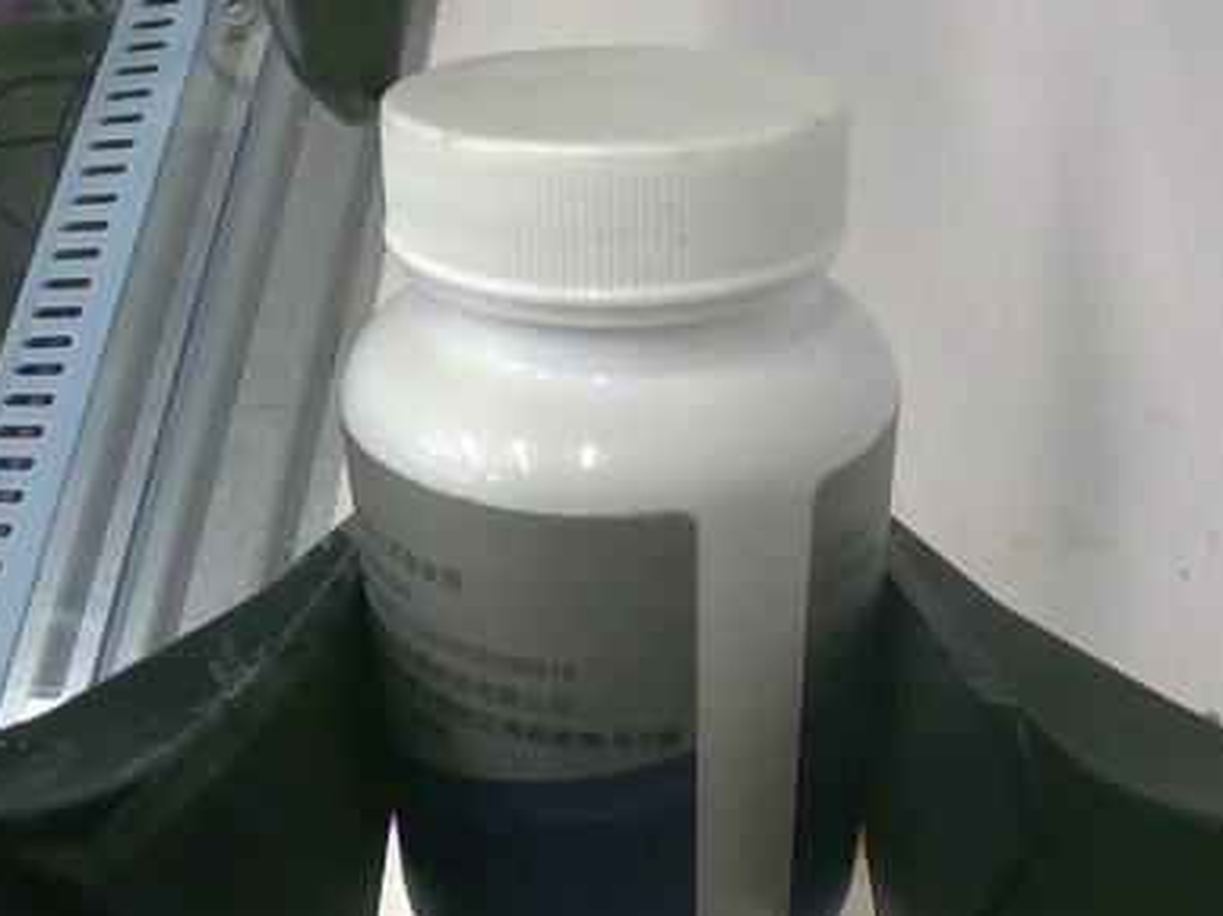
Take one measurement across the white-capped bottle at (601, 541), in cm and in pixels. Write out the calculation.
Physical span ~ 4.5 cm
Endpoints: (361, 541), (883, 541)
Span in pixels = 883 - 361 = 522 px
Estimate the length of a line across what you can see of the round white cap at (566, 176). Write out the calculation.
Physical span ~ 3.6 cm
Endpoints: (383, 176), (845, 176)
Span in pixels = 845 - 383 = 462 px
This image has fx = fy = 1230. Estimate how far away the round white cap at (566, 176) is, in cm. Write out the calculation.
Depth = focal length * physical span / span in pixels = 1230 * 3.6 / 462 = 9.6 cm
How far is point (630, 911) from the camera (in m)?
0.110
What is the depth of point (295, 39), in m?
0.108
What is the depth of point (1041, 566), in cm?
31.3
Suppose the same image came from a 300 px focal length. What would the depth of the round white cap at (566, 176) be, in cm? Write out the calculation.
Depth = focal length * physical span / span in pixels = 300 * 3.6 / 462 = 2.3 cm
